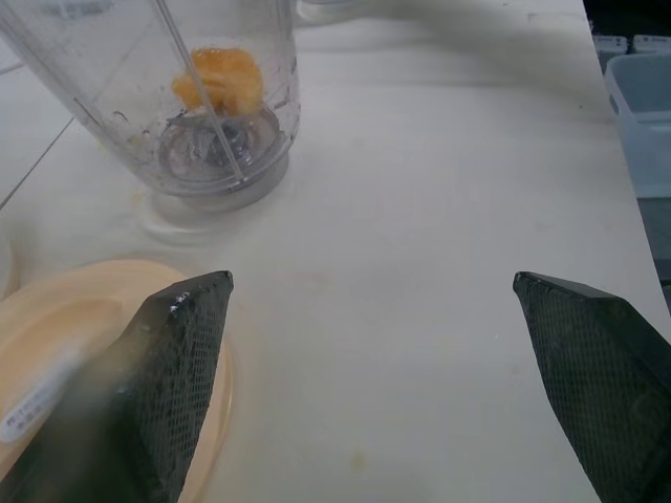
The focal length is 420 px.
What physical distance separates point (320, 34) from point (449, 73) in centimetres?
11.9

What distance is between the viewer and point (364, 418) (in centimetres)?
16.2

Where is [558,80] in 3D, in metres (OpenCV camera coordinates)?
(0.151, -0.116, 0.274)

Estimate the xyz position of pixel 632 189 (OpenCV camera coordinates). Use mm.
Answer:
(157, -33, 213)

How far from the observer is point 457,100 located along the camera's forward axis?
0.892 ft

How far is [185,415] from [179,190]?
167mm

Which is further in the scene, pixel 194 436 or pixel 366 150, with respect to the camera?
pixel 366 150

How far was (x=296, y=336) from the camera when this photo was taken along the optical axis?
0.19m

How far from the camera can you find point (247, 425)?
166 millimetres

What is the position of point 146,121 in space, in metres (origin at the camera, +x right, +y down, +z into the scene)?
(-0.081, -0.057, 0.177)

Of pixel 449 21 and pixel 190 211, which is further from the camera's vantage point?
pixel 449 21

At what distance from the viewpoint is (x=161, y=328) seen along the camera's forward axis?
65 mm

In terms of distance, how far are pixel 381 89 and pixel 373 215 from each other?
0.11m

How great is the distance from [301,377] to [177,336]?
0.383 ft

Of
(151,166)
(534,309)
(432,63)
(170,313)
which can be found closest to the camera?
(170,313)

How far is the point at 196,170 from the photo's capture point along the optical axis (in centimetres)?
20.6

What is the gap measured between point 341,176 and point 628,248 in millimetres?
151

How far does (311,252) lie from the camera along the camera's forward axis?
21.6 cm

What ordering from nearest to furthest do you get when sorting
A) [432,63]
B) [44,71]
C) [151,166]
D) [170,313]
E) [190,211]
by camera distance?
[170,313] → [44,71] → [151,166] → [190,211] → [432,63]

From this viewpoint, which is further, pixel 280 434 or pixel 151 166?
pixel 151 166

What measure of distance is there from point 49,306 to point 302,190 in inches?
5.57

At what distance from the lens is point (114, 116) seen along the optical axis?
172 mm

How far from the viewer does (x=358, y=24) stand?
1.121 feet
